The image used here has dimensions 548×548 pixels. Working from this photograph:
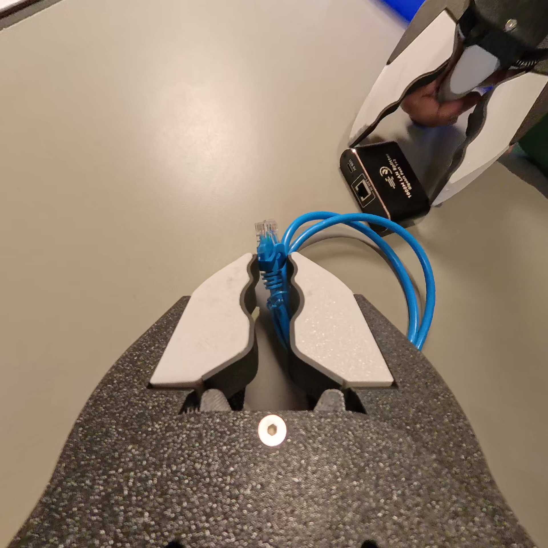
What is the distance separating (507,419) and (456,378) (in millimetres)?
55

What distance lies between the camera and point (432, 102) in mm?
212

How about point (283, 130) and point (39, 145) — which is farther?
point (283, 130)

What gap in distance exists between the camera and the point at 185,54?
0.634ft

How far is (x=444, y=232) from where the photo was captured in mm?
223

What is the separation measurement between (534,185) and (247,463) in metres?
0.44

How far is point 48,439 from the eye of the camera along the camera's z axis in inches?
4.28

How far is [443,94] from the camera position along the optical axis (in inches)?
7.97

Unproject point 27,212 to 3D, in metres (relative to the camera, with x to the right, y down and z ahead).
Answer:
(-0.141, -0.035, 0.131)

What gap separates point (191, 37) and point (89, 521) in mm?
298

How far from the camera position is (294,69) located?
0.23 m

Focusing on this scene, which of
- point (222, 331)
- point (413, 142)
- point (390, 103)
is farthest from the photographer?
point (413, 142)

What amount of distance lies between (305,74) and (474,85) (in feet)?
0.47

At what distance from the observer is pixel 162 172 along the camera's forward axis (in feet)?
0.53

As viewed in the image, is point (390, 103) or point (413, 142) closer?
point (390, 103)

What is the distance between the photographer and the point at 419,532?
3.8 cm

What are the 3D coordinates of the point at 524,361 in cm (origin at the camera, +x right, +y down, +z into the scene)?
(22.5, 7.9, 20.7)

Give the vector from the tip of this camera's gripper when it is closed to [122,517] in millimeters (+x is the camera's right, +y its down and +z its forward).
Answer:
(-25, 51, -105)

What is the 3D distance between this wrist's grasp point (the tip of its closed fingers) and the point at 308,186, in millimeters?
85

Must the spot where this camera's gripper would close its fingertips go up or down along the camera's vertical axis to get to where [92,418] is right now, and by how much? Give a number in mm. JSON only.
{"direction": "down", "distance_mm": 44}

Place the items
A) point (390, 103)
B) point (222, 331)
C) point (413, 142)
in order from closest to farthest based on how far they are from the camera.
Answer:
point (222, 331)
point (390, 103)
point (413, 142)

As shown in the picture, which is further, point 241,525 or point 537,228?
point 537,228

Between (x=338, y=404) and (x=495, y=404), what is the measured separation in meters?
0.22

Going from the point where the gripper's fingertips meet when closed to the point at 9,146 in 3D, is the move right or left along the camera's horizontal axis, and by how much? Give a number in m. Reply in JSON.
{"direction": "left", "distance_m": 0.158}

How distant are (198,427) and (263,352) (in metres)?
0.10

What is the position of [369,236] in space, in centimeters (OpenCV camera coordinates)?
(7.6, -3.0, 18.3)

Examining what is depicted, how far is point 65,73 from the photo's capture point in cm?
15.9
